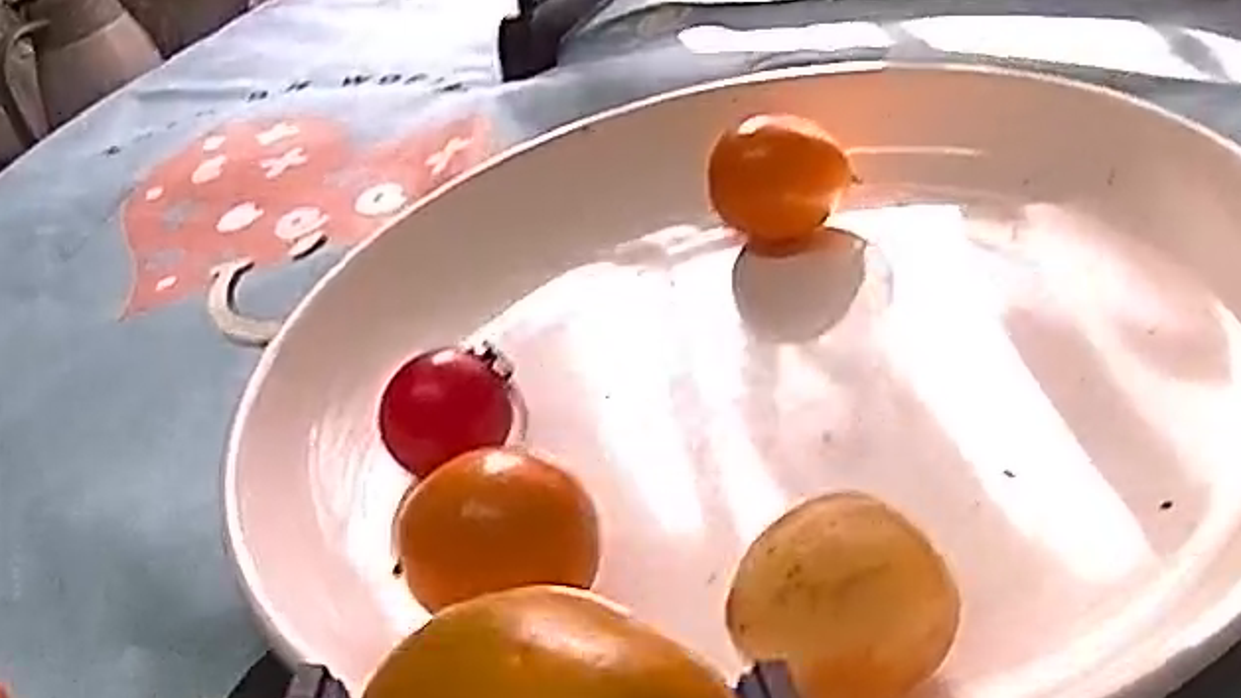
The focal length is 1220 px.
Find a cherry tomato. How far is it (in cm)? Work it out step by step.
Location: (450, 399)
Endpoints: (381, 431), (509, 380)
Span in pixels = √((509 - 381)² + (431 - 380)²) = 138 px
Real span ≈ 3.2 cm
Distance = focal length × real span / span in pixels = 1220 × 3.2 / 138 = 28.3 cm
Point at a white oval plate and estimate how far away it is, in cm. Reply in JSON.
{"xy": [1064, 328], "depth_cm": 27.4}
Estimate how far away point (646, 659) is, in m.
0.107
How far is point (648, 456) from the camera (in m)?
0.278
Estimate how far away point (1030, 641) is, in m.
0.204
